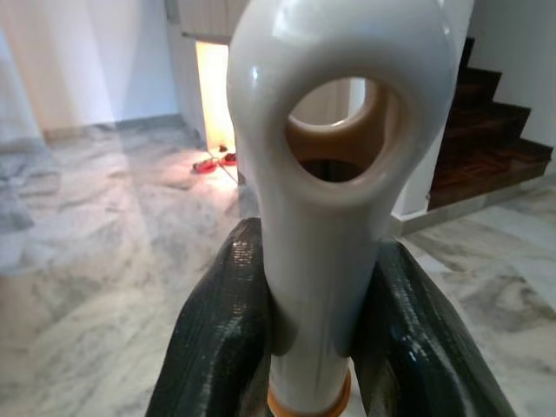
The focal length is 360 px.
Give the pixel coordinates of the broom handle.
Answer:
(321,199)

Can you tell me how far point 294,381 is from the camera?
0.083 metres

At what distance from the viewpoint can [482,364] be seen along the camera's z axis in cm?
6.4

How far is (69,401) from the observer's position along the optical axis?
87.0 centimetres

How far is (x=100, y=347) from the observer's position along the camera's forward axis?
3.261ft

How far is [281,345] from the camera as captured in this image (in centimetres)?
7.3

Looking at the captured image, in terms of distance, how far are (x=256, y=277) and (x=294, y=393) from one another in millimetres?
38

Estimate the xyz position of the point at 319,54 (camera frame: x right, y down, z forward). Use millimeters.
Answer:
(6, -26, 60)

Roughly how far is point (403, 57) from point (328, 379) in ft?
0.234

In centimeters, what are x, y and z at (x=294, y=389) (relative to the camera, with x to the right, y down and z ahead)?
(0.3, 4.5, 8.6)

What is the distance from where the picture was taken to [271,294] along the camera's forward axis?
0.067m

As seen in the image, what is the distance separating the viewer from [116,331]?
3.414ft

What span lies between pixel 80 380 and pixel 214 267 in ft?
3.517

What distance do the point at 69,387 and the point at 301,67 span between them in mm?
1112

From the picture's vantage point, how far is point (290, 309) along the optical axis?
2.61 inches
